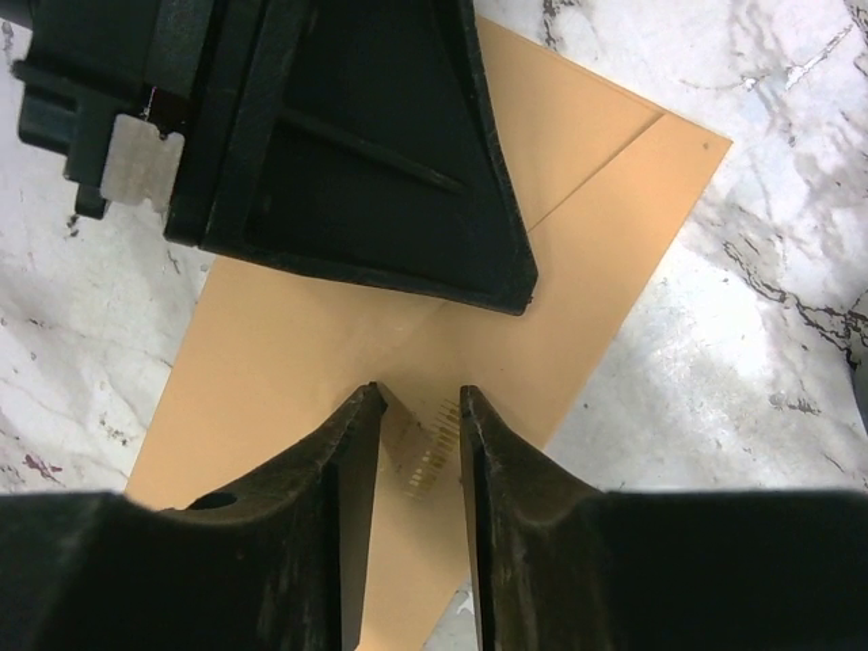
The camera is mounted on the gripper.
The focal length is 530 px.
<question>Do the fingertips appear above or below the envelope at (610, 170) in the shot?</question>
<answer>Below</answer>
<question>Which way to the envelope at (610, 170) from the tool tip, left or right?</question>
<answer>Right</answer>
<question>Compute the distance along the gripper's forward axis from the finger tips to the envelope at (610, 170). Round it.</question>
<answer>0.04 m</answer>
